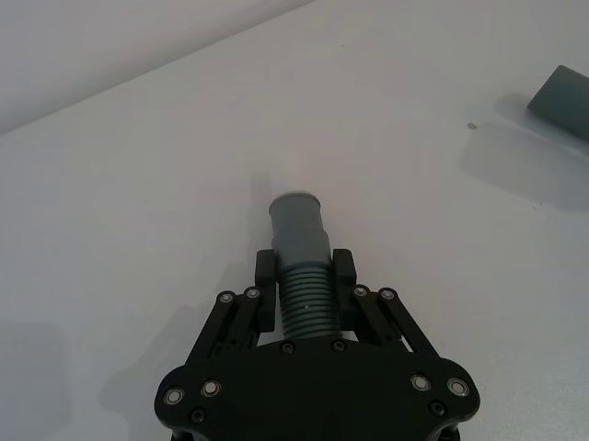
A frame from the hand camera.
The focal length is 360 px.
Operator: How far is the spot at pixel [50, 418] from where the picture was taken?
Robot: Its depth is about 13.2 cm.
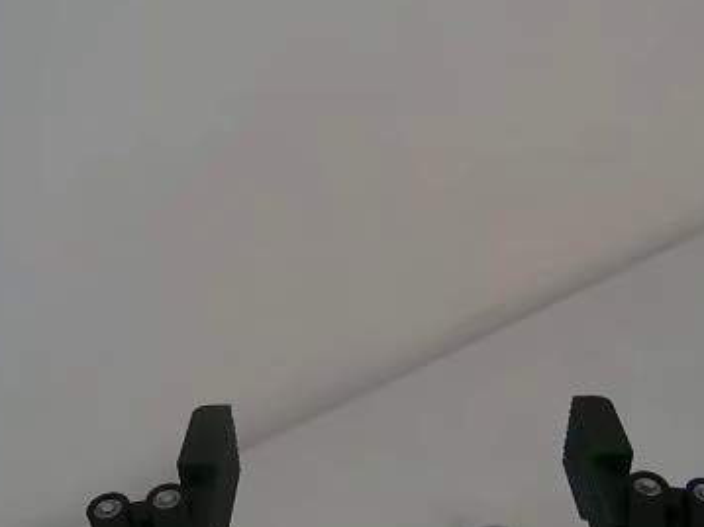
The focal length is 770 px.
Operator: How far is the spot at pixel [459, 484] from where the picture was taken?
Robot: Its depth is about 34.2 cm.
